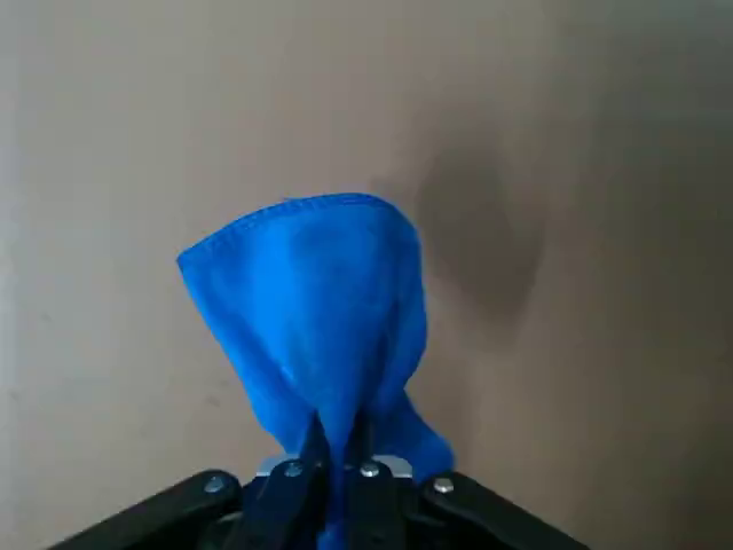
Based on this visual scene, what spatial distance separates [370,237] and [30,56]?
0.793ft

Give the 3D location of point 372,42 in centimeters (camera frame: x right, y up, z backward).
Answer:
(0.3, 15.6, -29.4)

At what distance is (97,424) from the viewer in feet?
0.99

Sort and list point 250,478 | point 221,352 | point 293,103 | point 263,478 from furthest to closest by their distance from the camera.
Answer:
point 250,478 > point 221,352 > point 293,103 > point 263,478

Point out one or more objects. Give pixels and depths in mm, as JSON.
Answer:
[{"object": "blue dishcloth", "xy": [322, 299], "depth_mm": 152}]

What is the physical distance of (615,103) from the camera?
1.134ft

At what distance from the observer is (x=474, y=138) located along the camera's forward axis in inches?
12.73

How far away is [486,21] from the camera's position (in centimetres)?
30.9

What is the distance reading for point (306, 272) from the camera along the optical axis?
0.15 metres

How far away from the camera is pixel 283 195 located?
300mm

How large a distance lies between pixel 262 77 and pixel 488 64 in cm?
15.9

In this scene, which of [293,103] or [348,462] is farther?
[293,103]

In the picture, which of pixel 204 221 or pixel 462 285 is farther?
pixel 462 285

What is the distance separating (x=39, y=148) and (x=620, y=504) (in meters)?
0.57

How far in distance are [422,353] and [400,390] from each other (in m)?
0.01

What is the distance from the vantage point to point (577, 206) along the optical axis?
1.168 ft

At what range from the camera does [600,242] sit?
0.37 meters

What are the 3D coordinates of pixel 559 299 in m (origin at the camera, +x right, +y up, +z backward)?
(0.160, -0.019, -0.370)
